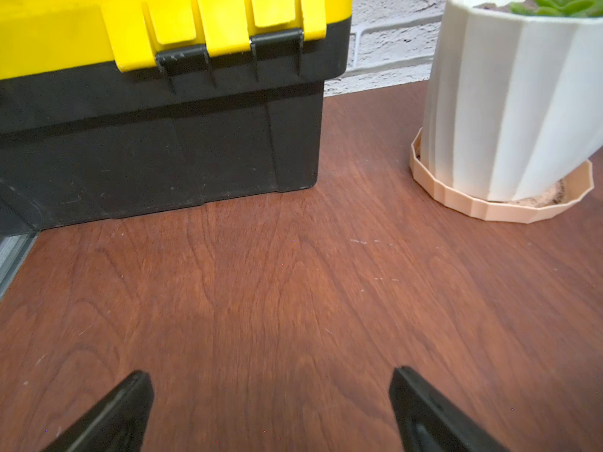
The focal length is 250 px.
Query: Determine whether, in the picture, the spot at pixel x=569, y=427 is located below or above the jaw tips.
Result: The spot at pixel x=569, y=427 appears below the jaw tips in the picture.
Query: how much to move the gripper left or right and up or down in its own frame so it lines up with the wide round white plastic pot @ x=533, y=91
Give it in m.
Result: In the gripper's own frame, pointing the fingers straight at the wide round white plastic pot @ x=533, y=91 calls for a shift of 0.151 m right and 0.091 m up.
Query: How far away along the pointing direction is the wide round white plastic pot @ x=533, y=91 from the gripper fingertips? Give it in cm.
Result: Depth-wise, along the approach, the wide round white plastic pot @ x=533, y=91 lies in front of the fingers by 10.3 cm.
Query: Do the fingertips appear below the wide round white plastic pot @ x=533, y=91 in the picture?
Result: Yes.
